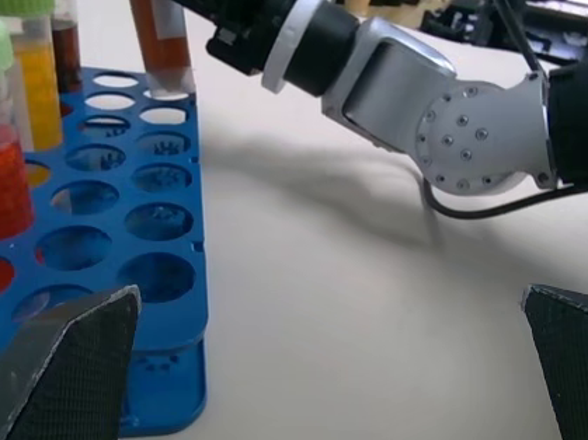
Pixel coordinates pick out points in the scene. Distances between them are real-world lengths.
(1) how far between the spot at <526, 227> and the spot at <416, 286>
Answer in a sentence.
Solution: I'd say 4.1 in.
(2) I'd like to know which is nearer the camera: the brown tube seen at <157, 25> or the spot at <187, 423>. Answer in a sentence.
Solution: The spot at <187, 423> is nearer the lens.
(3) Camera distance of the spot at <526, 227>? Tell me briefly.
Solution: Maybe 13.5 in.
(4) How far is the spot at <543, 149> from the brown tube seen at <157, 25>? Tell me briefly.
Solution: roughly 8.3 in
